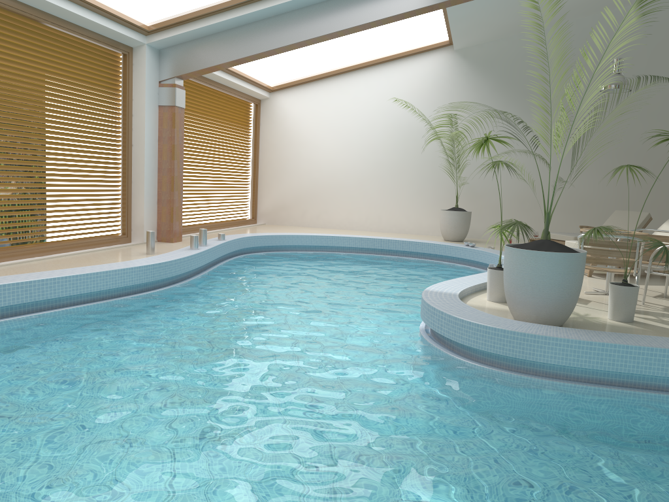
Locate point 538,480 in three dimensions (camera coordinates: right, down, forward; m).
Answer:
(0.98, 1.10, 2.77)

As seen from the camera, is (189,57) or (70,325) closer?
(70,325)

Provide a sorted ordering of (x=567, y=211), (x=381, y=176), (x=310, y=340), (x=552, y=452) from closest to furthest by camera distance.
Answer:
(x=552, y=452) → (x=310, y=340) → (x=567, y=211) → (x=381, y=176)

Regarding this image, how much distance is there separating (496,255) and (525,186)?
3.94 m

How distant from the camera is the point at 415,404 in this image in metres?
3.66

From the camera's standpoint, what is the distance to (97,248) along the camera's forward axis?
8392mm

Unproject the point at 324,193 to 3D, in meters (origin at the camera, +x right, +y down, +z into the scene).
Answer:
(-0.24, -1.37, 13.88)

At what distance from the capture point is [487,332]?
4.46 m

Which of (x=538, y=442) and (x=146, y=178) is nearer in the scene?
(x=538, y=442)

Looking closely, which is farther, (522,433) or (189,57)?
(189,57)

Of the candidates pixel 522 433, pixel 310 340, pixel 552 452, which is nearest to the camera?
pixel 552 452

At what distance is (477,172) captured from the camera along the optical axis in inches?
511

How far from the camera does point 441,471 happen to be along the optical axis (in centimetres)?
281

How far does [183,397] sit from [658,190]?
1170 cm

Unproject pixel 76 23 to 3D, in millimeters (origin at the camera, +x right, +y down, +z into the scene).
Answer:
(-3387, -2984, 7615)

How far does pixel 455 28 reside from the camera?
36.5 feet

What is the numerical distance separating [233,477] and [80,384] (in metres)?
1.60

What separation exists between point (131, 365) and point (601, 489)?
306 cm

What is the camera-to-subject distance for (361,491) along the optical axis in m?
2.60

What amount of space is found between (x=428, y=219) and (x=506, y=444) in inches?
410

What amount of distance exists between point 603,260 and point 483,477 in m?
3.75

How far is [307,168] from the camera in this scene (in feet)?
45.7

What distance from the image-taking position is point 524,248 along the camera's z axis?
4.86m
